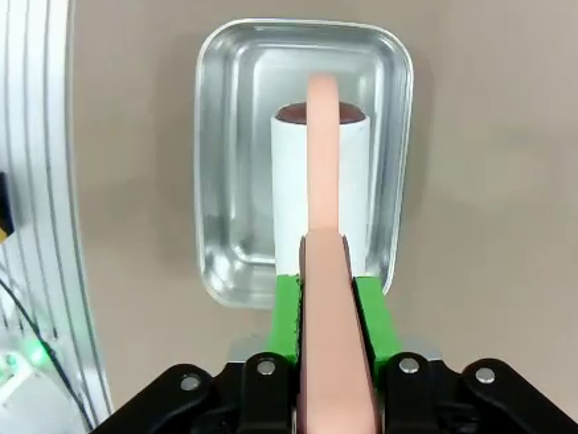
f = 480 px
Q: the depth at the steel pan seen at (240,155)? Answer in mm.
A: 344
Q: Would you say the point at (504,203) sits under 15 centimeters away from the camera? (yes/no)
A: No.
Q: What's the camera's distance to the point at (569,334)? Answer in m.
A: 0.376
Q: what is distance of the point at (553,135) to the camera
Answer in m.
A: 0.322
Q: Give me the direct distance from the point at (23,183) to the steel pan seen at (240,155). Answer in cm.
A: 34.6
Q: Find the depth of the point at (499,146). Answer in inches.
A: 12.9
